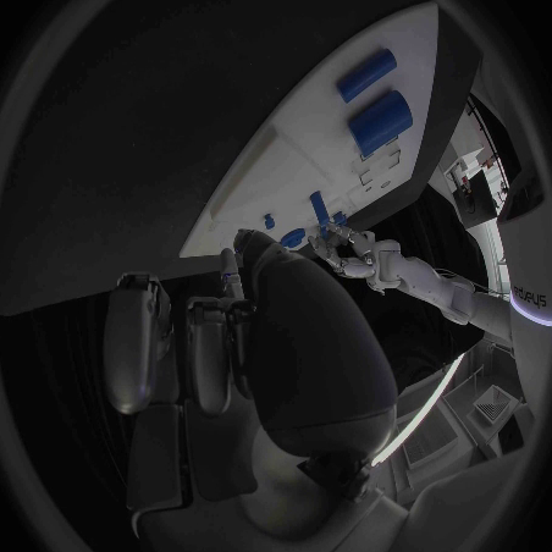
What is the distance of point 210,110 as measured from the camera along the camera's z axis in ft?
0.293

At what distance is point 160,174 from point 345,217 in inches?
14.55

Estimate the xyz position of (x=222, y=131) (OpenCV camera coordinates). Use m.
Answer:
(-0.041, -0.093, 0.108)

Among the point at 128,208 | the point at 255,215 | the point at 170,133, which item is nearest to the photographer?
the point at 170,133

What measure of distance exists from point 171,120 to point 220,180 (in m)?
0.075

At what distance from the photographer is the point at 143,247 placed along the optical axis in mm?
176

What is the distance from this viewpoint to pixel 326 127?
5.20 inches

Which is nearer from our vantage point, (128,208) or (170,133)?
(170,133)

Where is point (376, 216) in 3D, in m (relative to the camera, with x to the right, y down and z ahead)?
(0.397, -0.188, 0.568)

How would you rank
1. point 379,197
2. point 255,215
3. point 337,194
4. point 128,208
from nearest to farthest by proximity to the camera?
point 128,208 < point 255,215 < point 337,194 < point 379,197

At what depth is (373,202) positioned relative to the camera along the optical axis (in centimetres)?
39.9

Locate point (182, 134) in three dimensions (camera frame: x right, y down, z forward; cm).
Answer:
(-6.9, -8.5, 9.4)

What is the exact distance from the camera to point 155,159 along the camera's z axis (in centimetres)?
9.8

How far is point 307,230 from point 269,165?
0.868 feet

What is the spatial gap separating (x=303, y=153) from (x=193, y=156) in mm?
104

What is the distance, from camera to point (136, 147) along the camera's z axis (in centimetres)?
8.0

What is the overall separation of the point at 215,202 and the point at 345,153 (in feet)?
0.538

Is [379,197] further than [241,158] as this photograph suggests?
Yes

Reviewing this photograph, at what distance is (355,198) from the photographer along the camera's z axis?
11.93 inches

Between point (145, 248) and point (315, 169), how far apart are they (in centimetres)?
23.2

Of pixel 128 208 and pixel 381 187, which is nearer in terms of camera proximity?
pixel 128 208

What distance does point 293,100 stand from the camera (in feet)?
0.322

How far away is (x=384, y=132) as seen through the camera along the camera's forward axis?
0.373 feet
